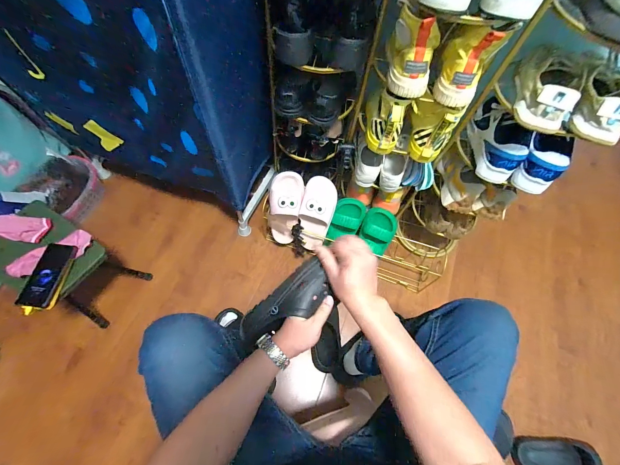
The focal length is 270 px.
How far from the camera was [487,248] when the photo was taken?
3.528 ft

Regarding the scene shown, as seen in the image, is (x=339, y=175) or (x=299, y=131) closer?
(x=299, y=131)

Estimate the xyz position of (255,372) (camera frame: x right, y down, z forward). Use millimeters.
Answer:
(-83, 215, 412)

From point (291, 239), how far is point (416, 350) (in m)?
0.63

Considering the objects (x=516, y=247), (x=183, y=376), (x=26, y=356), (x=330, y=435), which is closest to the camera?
(x=183, y=376)

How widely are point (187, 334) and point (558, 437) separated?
1.05 m

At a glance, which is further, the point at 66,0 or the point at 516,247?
the point at 516,247

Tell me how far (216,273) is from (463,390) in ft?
2.60

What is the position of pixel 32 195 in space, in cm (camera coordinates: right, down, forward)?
(-87.2, -11.5, 84.7)

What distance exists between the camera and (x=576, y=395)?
871mm

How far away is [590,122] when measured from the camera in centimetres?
49.0

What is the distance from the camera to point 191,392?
0.42m

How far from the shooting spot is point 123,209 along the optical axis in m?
1.02

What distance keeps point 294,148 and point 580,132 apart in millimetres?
656

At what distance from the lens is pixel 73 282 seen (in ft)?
2.26

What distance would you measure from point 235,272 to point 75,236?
46.2 centimetres

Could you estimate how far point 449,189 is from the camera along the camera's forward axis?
76.7 cm

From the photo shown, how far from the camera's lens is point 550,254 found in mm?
1071

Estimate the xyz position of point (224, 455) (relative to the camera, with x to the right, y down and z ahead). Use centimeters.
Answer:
(-11.5, 29.9, 36.1)

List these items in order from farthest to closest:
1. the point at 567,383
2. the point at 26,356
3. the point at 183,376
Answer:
the point at 567,383, the point at 26,356, the point at 183,376

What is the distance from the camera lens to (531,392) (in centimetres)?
85.3

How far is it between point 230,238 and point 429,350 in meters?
0.77

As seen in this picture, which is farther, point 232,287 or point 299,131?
point 232,287
